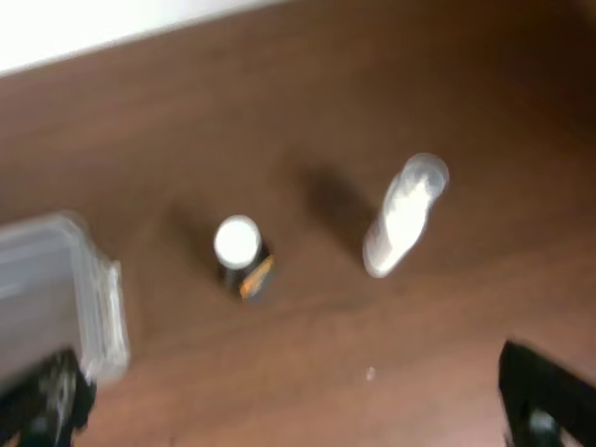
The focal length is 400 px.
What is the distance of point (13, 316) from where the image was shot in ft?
1.233

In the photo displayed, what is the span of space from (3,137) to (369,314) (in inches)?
18.30

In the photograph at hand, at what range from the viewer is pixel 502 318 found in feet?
1.268

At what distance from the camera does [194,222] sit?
0.418 metres

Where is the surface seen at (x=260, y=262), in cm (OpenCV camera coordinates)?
(-3.1, 3.2, 32.7)

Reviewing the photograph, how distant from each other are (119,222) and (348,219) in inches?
9.47

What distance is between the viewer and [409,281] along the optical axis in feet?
1.306

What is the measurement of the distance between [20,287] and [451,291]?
42.4 cm

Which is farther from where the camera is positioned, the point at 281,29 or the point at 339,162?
the point at 281,29

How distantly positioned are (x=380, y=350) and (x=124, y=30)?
49.1 centimetres

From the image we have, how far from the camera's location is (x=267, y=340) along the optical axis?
374 mm

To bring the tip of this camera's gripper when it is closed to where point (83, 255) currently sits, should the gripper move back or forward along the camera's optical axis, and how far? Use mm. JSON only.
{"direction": "forward", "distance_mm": 213}

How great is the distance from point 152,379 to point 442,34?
0.526 metres

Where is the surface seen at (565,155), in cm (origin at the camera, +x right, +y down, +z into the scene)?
(29.2, -7.4, 45.6)

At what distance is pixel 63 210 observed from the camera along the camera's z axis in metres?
0.421

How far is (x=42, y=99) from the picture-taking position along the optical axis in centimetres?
47.7

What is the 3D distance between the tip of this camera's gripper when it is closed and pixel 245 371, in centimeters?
28.9

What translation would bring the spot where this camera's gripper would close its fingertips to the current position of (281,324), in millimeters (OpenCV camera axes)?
(-10, 61, 285)

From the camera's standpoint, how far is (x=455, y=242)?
0.414m

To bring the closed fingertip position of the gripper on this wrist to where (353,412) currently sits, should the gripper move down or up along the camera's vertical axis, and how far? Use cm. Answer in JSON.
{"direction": "down", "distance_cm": 13.0}

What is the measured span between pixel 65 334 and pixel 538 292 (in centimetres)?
45.4

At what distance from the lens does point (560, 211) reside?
430 millimetres

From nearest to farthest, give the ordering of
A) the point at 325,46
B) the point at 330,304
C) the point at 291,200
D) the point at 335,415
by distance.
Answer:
the point at 335,415 < the point at 330,304 < the point at 291,200 < the point at 325,46

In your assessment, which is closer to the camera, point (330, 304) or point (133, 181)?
point (330, 304)

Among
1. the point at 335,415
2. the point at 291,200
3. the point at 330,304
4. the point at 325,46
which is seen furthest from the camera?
the point at 325,46

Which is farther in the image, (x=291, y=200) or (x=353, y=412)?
(x=291, y=200)

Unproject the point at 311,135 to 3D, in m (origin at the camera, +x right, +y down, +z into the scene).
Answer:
(0.014, -0.100, 0.461)
